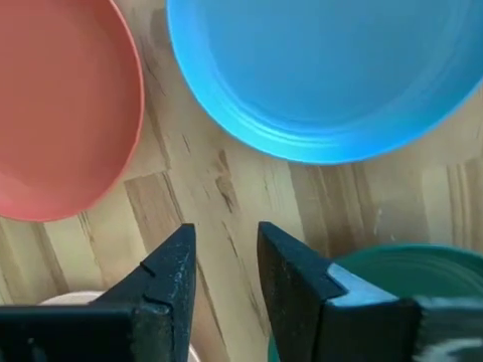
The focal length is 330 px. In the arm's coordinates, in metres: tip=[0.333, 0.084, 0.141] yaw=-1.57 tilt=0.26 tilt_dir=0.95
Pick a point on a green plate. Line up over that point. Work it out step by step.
Green plate: at (412, 282)
Spot straight below the gripper: (251, 166)
Gap right in the picture ≈ 0.126 m
Gap up in the picture ≈ -0.087 m
Picture right, in the arm's axes = (cos(yaw), sin(yaw)) = (cos(-1.57), sin(-1.57)) = (0.001, -1.000)
Picture up, in the arm's axes = (-sin(yaw), cos(yaw)) = (1.000, 0.001)
Move = gap right × picture right + gap up × picture up = 0.126 × (0.001, -1.000) + (-0.087) × (1.000, 0.001) = (-0.087, -0.126) m
New position = tip + move = (0.333, 0.084) + (-0.087, -0.126) = (0.246, -0.042) m
Distance to move = √((-0.087)² + (-0.126)²) = 0.153 m
Lined up to begin with (within 0.02 m)? 0.153 ≥ 0.02, so no
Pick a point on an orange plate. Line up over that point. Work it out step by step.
Orange plate: at (20, 101)
Spot straight below the gripper: (251, 166)
Gap right in the picture ≈ -0.186 m
Gap up in the picture ≈ 0.050 m
Picture right, in the arm's axes = (cos(yaw), sin(yaw)) = (cos(-1.57), sin(-1.57)) = (0.001, -1.000)
Picture up, in the arm's axes = (-sin(yaw), cos(yaw)) = (1.000, 0.001)
Move = gap right × picture right + gap up × picture up = -0.186 × (0.001, -1.000) + 0.050 × (1.000, 0.001) = (0.050, 0.186) m
New position = tip + move = (0.333, 0.084) + (0.050, 0.186) = (0.383, 0.270) m
Distance to move = √(0.050² + 0.186²) = 0.193 m
Lined up to begin with (within 0.02 m)? 0.193 ≥ 0.02, so no
